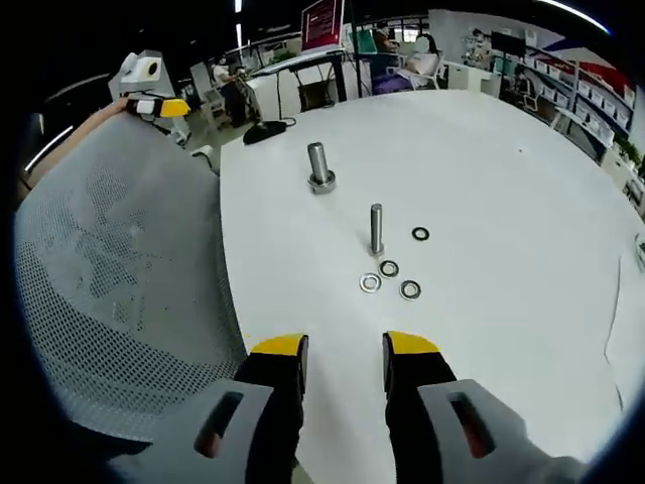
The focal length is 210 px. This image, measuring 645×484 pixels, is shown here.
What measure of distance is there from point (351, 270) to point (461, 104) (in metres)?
0.70

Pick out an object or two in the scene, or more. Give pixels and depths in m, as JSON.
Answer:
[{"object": "washer", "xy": [369, 283], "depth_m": 0.190}, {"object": "thin upright stud", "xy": [376, 229], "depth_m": 0.180}, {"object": "thicker bolt", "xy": [319, 166], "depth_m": 0.254}, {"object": "white table", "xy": [504, 201], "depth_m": 0.229}]

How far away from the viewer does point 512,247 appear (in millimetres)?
185

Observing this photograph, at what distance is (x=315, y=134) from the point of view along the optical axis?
41.4 centimetres

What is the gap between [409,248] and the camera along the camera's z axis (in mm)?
207

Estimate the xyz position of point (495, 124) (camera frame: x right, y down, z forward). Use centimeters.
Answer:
(44.1, -32.4, 40.7)

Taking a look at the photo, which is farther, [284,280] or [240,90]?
[240,90]

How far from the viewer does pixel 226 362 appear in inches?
6.35

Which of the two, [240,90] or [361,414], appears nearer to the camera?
[361,414]

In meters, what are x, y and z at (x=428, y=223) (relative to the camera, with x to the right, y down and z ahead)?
(0.102, -0.019, 0.223)

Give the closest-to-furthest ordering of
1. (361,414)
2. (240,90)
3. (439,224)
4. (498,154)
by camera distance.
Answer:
(361,414), (439,224), (498,154), (240,90)

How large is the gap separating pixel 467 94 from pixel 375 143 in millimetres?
724

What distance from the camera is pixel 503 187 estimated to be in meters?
0.25

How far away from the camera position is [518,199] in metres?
0.23

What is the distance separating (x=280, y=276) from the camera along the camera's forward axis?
208mm

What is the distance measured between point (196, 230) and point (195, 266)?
6.7cm

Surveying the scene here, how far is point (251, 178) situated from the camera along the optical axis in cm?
33.8

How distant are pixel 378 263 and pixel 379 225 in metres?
0.04
